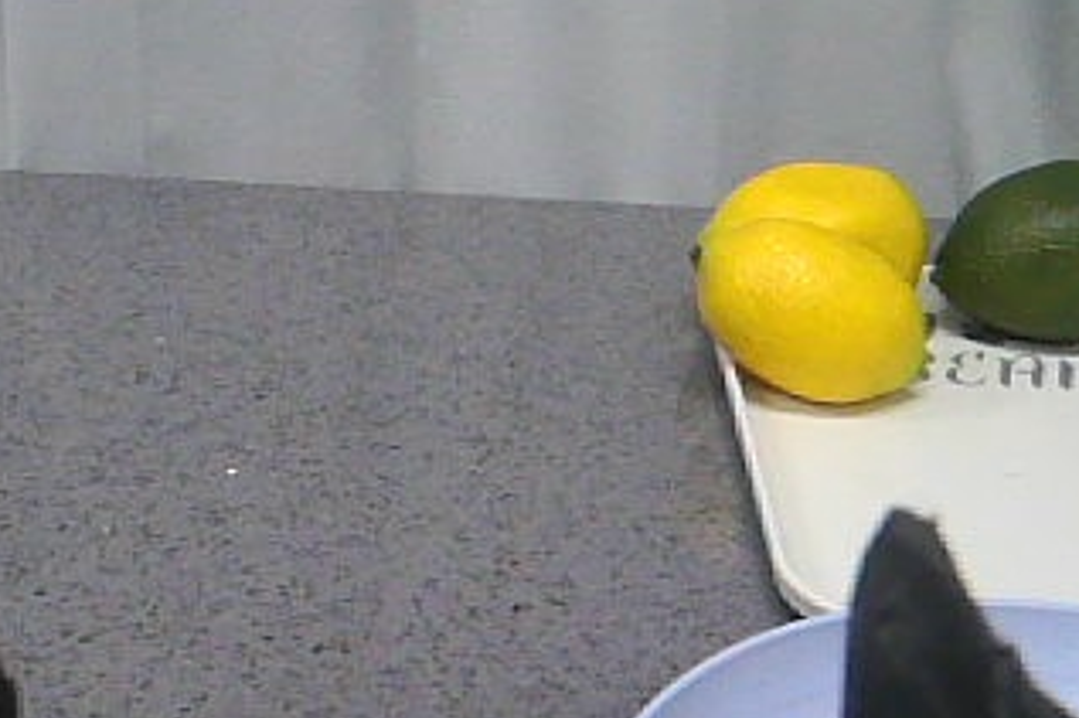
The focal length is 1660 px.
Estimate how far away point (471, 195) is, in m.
0.770
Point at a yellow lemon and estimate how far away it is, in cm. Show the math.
Position in the image: (804, 301)
Opposite edges: (700, 255), (919, 365)
Size in the image = √((919 - 700)² + (365 - 255)²) = 245 px
Physical size ≈ 8.1 cm
Depth = focal length × physical size / size in the image = 1660 × 8.1 / 245 = 54.9 cm
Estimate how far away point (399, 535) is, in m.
0.485
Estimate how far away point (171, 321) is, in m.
0.622
